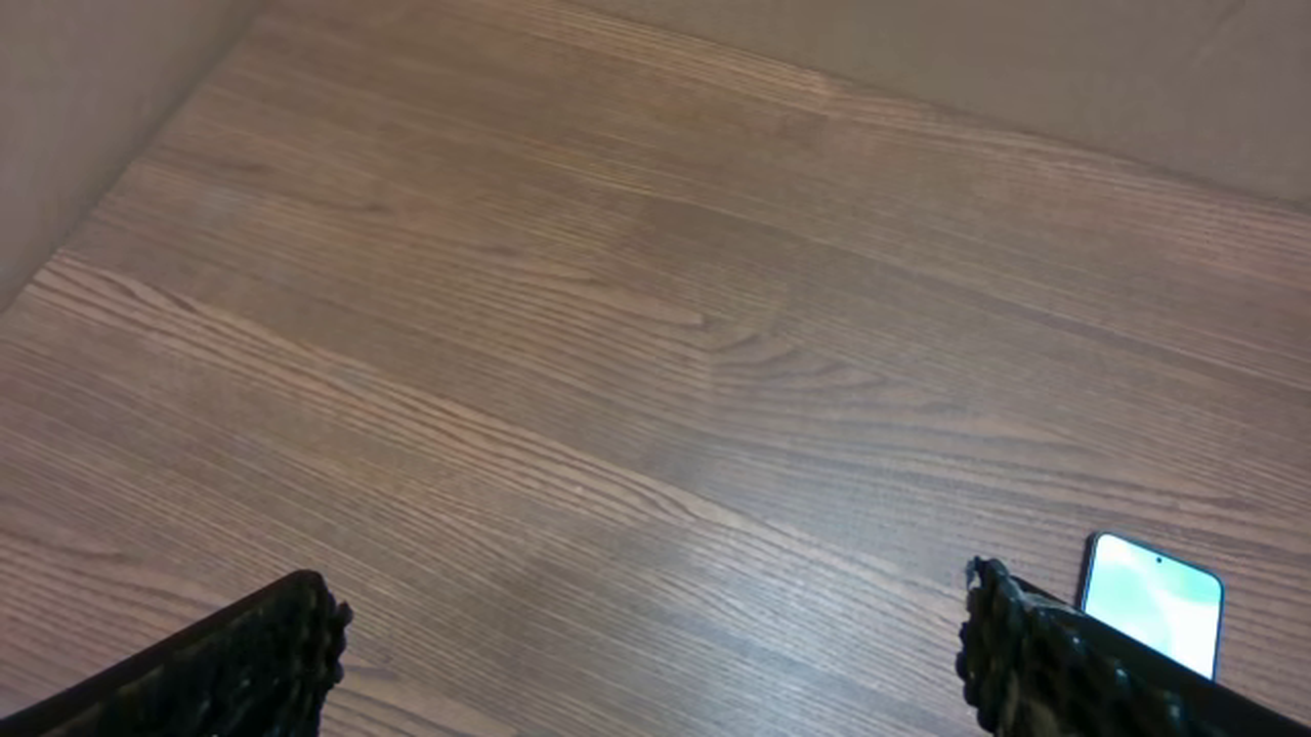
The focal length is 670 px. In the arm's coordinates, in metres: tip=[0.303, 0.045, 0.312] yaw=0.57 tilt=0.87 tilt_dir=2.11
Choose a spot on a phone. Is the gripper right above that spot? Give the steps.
Phone: at (1150, 592)
Where the gripper would land: (634, 645)
Error right in the image ≈ 0.307 m
Error up in the image ≈ 0.029 m
Image right, in the arm's axes = (cos(yaw), sin(yaw)) = (cos(0.57), sin(0.57)) = (0.842, 0.540)
Image up, in the arm's axes = (-sin(yaw), cos(yaw)) = (-0.540, 0.842)
Move = error right * image right + error up * image up = 0.307 * (0.842, 0.540) + 0.029 * (-0.540, 0.842) = (0.243, 0.190) m
Goal = tip + move = (0.303, 0.045) + (0.243, 0.190) = (0.546, 0.235) m
Distance to move = sqrt(0.243^2 + 0.190^2) = 0.308 m
Lined up (within 0.02 m)? 0.308 >= 0.02, so no
